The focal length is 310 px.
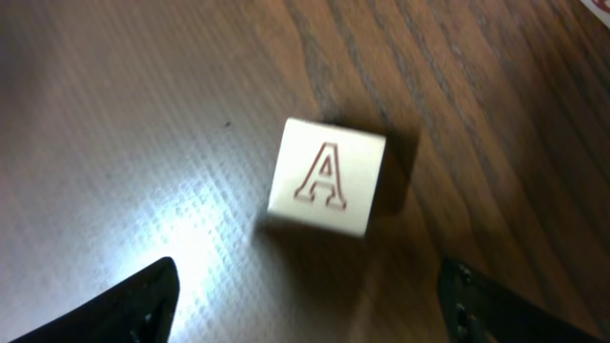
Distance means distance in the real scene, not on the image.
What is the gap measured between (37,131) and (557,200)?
21.7cm

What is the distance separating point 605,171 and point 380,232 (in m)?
0.082

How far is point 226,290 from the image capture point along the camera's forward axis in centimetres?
12.8

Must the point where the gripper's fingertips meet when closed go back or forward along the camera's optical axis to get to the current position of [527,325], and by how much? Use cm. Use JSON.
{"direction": "back", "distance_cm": 3.6}

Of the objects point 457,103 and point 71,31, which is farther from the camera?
point 71,31

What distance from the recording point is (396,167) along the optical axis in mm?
119

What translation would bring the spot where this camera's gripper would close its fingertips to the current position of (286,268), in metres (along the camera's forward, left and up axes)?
(0.030, 0.006, -0.005)

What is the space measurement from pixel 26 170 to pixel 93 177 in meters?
0.035

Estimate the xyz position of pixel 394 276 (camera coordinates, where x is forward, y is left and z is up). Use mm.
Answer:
(119, -36, -41)

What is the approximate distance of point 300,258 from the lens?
0.407 feet

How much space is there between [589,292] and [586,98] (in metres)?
0.070

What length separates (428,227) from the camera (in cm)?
11.8

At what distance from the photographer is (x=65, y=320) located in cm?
5.9

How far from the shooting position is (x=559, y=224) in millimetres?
112

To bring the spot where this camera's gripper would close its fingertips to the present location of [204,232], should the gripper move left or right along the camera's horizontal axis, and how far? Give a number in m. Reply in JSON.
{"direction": "left", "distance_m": 0.041}

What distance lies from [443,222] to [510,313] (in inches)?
2.18

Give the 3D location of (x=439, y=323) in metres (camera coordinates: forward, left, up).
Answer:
(0.117, -0.053, -0.059)

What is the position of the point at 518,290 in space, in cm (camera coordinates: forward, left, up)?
(11.3, -8.0, -4.4)

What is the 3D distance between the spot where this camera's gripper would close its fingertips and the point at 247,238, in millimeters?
39

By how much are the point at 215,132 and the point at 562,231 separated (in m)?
0.137

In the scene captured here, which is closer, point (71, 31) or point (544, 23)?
point (544, 23)

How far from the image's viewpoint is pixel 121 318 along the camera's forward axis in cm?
6.8

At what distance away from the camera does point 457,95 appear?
11.5cm

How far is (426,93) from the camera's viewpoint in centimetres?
11.7
